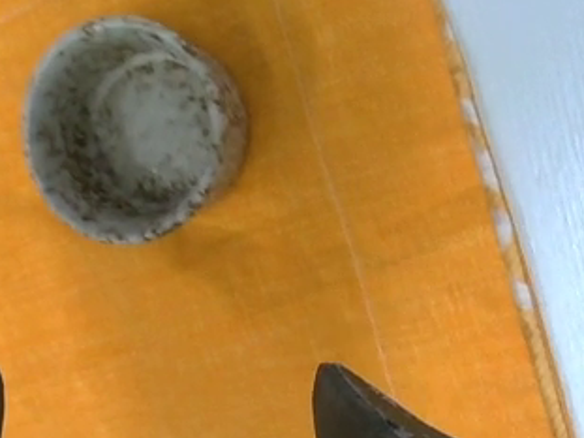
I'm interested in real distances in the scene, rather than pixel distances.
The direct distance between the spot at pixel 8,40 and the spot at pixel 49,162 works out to 6cm.
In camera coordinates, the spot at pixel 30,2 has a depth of 27cm.
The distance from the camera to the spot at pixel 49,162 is 25cm.
